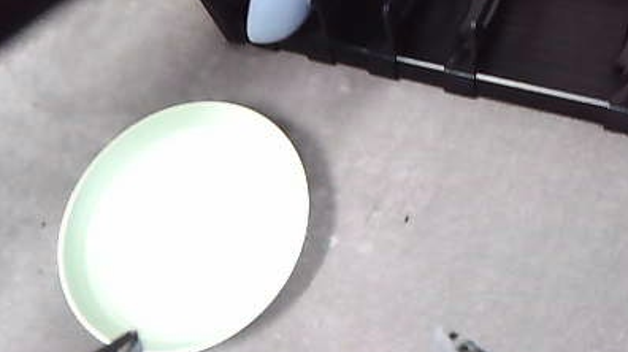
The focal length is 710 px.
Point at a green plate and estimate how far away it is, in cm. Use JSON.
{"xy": [186, 221], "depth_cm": 54.8}
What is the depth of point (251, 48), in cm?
59.4
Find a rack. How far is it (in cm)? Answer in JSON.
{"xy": [446, 19], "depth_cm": 53.3}
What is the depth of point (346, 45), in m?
0.534
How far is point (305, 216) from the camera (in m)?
0.510
